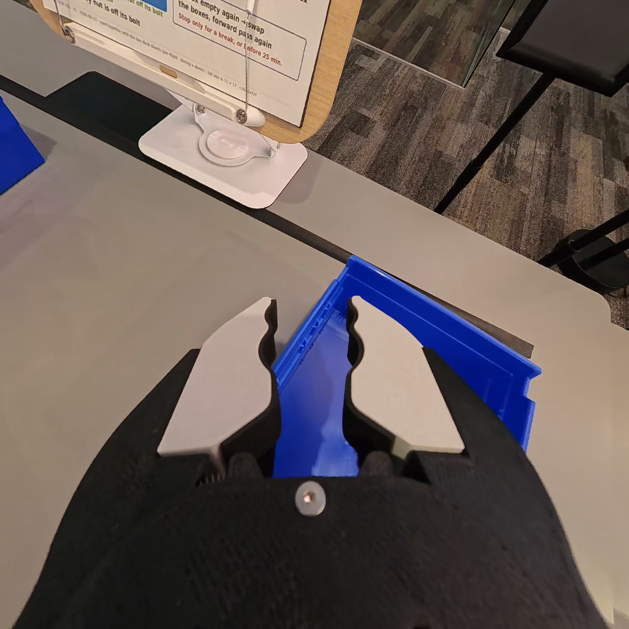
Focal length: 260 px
What depth would a depth sensor at the camera report for point (156,93) in cm? A rough figure will do. Answer in a sentence. -> I'd say 45cm.
Along the viewing direction, how far away is point (324,423) in cm? A rough figure will do. Tell me briefly. -> 30cm or so.
Compared with point (592,123), is point (378,273) closer to the camera? Write 1 for yes and 0 for no. -> 1
distance camera point (415,188)
(in cm) A rough figure will do. Tell me briefly. -> Maybe 151cm.
